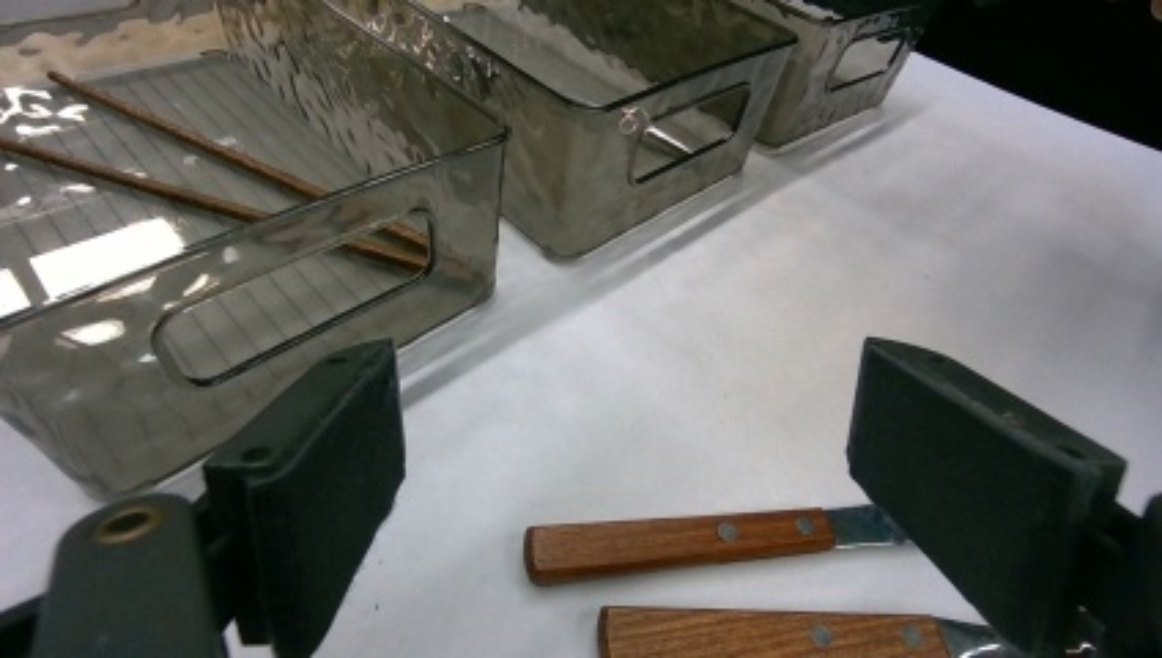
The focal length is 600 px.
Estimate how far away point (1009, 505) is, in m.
0.07
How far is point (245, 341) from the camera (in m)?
0.21
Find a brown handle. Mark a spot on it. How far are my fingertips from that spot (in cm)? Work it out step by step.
Where the fingertips would meet: at (634, 363), depth: about 11.2 cm
Brown handle: at (574, 552), depth: about 17.2 cm
Ahead = object depth - fingertip depth = 17.2 - 11.2 = 6.0 cm
Right of the fingertips: about -1.2 cm
Down from the fingertips: about 5.9 cm
Total distance = sqrt(ahead^2 + right^2 + down^2) = sqrt(6.0^2 + (-1.2)^2 + 5.9^2) = 8.5 cm
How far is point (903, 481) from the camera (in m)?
0.09
